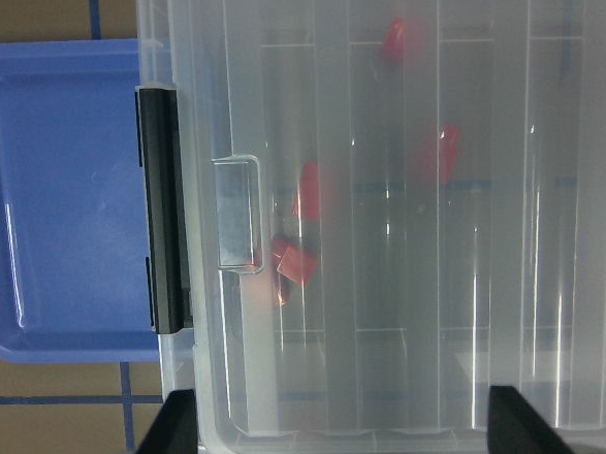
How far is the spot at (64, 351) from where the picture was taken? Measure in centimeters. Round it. 52 cm.
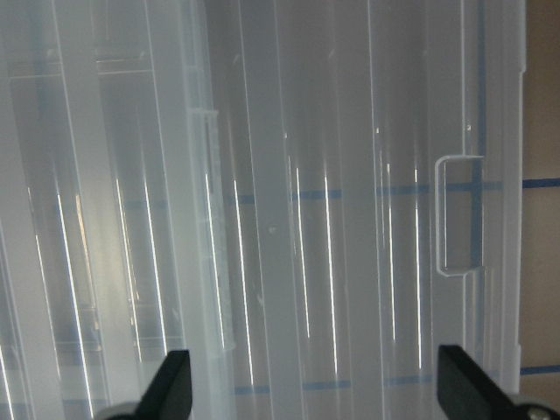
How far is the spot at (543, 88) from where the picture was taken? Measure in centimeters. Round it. 46 cm.
